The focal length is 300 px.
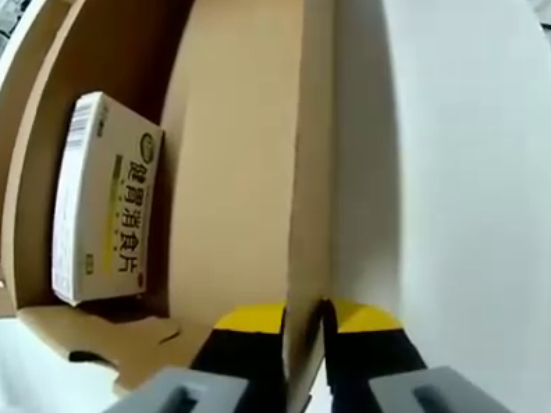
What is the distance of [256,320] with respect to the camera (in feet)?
0.299

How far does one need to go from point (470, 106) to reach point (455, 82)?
0.69 inches

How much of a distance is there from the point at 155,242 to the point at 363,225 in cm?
13.2

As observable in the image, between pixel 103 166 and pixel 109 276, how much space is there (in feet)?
0.207

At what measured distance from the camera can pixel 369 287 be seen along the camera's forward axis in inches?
5.68

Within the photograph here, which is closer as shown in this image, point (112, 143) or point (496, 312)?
point (496, 312)

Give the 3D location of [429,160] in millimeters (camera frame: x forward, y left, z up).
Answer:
(141, -82, 23)

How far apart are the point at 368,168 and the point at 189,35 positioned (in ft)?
0.582

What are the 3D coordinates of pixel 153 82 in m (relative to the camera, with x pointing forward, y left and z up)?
(0.205, 0.099, 0.095)

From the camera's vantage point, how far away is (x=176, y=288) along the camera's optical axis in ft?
0.575

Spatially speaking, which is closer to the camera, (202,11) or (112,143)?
(112,143)

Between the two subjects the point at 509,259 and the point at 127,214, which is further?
the point at 127,214

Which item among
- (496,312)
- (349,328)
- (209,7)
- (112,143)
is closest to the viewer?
(349,328)

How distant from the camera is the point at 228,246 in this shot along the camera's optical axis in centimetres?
16.7

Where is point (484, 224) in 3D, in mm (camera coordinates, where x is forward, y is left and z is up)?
(127, -110, -13)

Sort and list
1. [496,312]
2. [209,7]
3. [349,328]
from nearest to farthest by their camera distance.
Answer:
[349,328]
[496,312]
[209,7]

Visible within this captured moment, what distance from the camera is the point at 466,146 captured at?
135 millimetres

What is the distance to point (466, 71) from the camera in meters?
0.137

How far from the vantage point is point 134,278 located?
171 millimetres

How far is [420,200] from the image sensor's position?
0.141m

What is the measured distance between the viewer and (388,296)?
0.460 ft

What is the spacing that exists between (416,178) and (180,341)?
15.0cm

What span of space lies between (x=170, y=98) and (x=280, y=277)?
148 millimetres
